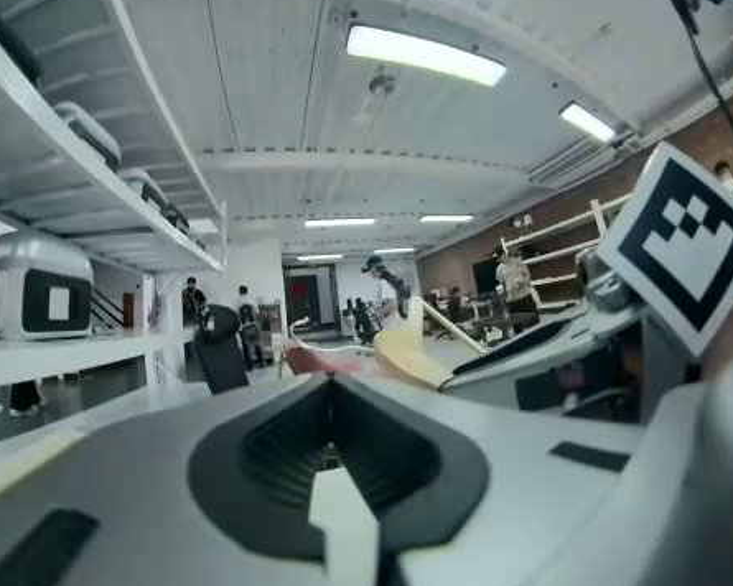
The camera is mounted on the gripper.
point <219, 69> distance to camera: 1.185 meters
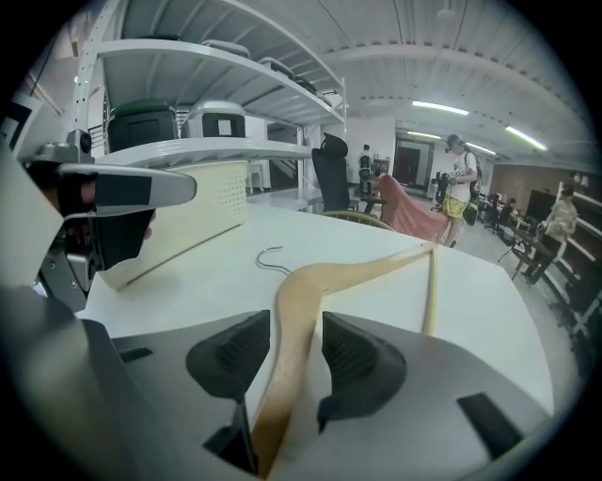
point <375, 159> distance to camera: 3.856 meters
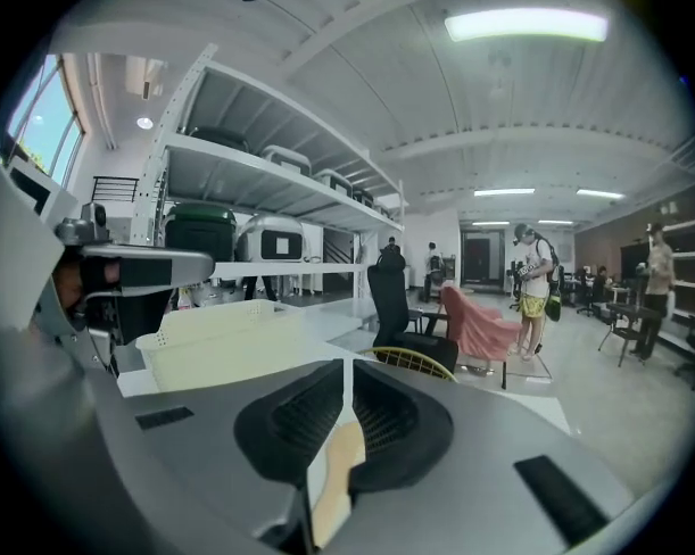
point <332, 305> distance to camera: 1.684 meters
